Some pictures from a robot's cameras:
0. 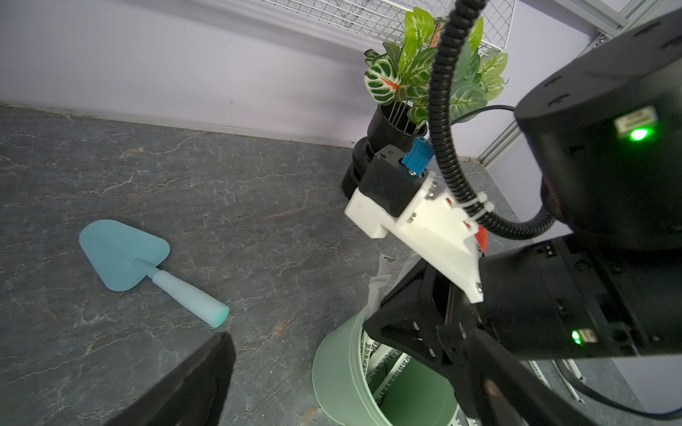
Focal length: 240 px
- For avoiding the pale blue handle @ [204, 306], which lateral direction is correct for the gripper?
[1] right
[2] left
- 1
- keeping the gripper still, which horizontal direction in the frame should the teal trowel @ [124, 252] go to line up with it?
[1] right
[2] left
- 1
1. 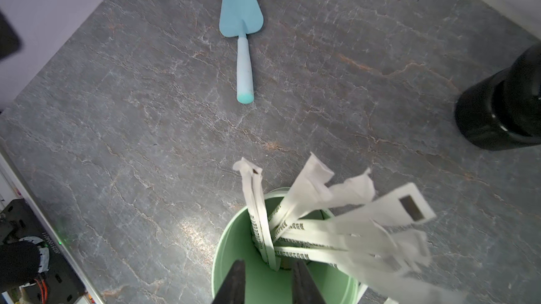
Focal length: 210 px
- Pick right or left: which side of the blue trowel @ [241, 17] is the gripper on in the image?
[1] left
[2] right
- 2
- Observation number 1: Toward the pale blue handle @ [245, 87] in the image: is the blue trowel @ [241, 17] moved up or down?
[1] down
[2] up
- 1
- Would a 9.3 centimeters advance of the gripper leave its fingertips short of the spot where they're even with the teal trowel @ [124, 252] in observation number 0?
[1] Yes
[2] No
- 1
